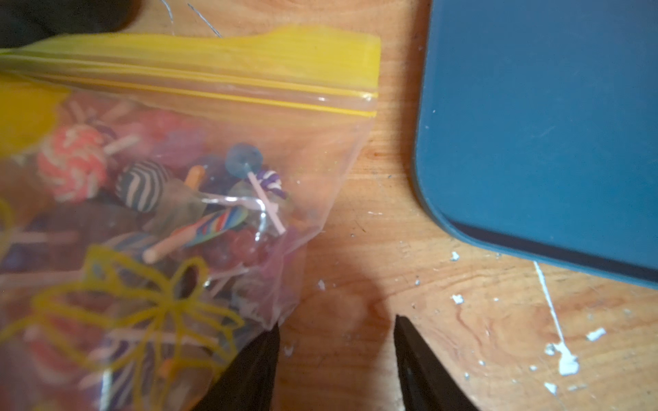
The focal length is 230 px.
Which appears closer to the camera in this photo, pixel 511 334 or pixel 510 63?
pixel 511 334

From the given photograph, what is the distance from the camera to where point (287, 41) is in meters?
0.12

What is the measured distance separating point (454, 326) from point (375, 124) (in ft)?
0.32

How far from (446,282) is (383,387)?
0.05 metres

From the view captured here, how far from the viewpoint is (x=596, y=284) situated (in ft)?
0.37

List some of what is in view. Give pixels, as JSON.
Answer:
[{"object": "candies", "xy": [72, 165]}, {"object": "ziploc bag", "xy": [321, 142]}]

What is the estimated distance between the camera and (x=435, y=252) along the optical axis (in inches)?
4.28

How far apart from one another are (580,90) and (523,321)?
123 millimetres

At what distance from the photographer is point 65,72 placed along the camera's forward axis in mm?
104

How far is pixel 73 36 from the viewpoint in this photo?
0.11 metres

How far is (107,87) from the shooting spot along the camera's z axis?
0.337 ft

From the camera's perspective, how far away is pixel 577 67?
0.430 ft

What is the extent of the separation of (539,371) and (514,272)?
41 mm

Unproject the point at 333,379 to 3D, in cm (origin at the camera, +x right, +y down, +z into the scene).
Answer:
(0.0, 7.0, 9.5)

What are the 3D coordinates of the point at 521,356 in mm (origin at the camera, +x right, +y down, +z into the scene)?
(86, 67, 105)

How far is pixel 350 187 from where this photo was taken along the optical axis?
11.0cm
